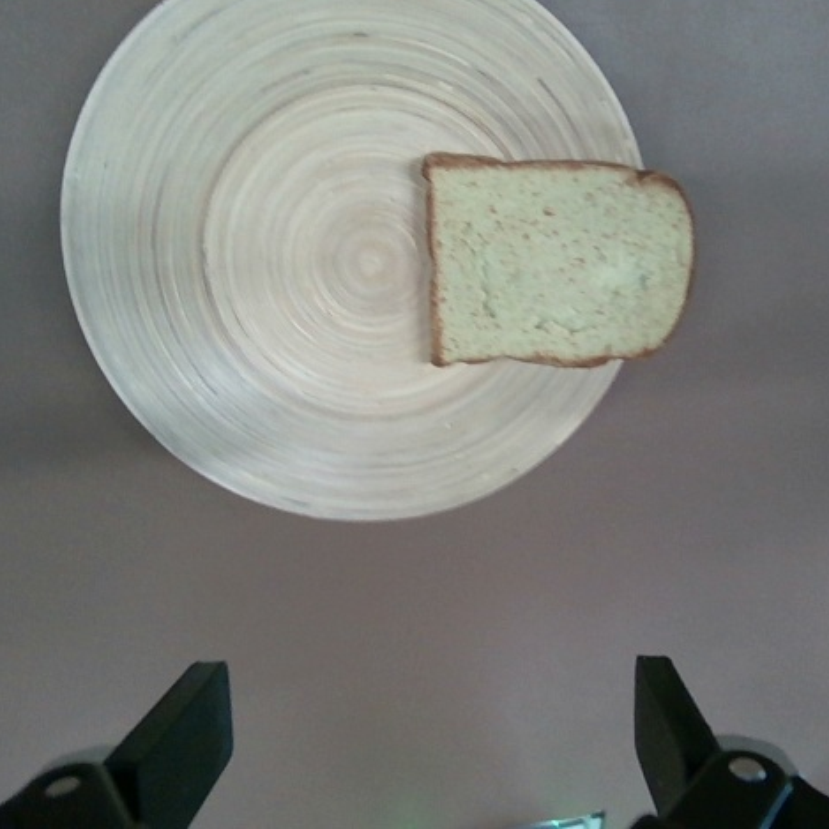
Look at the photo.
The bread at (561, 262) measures 14.1 cm across.
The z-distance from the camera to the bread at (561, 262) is 37.1 cm.
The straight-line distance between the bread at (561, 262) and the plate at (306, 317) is 14.8 cm.
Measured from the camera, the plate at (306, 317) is 39.4 cm away.
